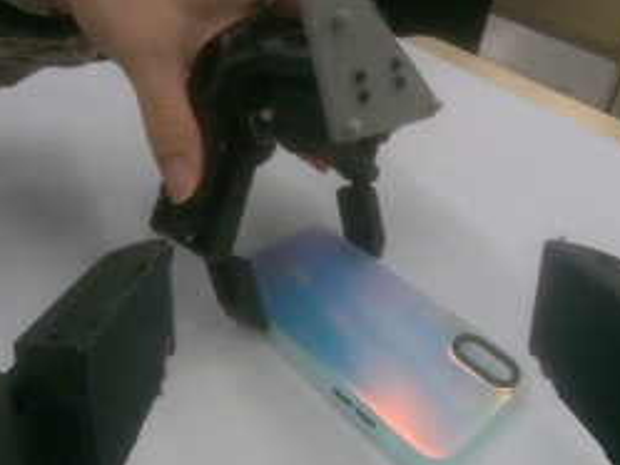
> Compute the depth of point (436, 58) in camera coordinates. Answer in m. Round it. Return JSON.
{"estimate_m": 0.59}
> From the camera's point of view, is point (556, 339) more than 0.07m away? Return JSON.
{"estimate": true}
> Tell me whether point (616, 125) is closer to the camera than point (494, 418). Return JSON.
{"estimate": false}
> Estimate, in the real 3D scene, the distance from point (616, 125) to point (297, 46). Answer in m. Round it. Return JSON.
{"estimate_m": 0.45}
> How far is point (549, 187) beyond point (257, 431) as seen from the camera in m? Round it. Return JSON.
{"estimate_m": 0.17}
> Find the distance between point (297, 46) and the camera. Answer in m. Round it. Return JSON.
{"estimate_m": 0.21}
